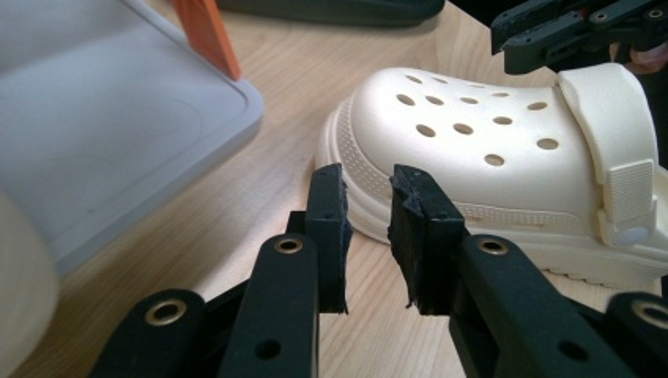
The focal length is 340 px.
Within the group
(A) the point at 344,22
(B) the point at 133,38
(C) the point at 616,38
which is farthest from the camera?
(A) the point at 344,22

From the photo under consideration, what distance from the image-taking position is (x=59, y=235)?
0.14 m

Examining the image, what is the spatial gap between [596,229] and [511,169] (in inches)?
2.26

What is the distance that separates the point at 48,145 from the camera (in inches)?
6.12

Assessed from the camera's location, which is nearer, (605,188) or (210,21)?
(605,188)

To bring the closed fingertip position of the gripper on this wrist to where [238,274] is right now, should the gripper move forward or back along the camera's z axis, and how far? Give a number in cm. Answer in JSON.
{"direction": "forward", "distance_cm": 5.0}

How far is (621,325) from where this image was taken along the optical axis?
0.182 ft

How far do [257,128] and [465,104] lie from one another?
0.387ft

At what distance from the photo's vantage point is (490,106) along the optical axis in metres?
0.18

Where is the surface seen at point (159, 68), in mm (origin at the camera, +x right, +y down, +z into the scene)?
(-102, -71, 198)

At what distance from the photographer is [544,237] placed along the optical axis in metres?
0.18

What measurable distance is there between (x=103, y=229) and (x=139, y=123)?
0.06 m

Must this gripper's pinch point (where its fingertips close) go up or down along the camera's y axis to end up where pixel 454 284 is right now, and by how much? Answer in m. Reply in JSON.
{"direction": "down", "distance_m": 0.020}

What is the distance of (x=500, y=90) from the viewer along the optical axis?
0.19 meters

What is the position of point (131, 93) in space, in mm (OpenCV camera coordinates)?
(-110, -52, 184)

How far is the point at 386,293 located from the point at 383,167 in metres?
0.07

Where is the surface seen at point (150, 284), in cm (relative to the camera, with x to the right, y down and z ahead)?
(-8.0, 4.1, 14.8)

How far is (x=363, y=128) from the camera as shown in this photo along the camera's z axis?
6.45 inches

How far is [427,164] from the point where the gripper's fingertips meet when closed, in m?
0.06

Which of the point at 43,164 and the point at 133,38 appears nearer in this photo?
the point at 43,164

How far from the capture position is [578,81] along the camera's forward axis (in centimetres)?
16.5

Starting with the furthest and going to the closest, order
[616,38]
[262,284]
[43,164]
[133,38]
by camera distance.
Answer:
[133,38] > [616,38] > [43,164] > [262,284]

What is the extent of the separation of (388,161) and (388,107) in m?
0.03

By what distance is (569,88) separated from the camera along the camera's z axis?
0.544ft

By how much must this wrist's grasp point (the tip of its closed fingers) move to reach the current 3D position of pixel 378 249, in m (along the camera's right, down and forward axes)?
(0.015, 0.032, 0.082)

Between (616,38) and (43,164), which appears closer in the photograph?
(43,164)

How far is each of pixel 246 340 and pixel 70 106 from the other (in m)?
0.18
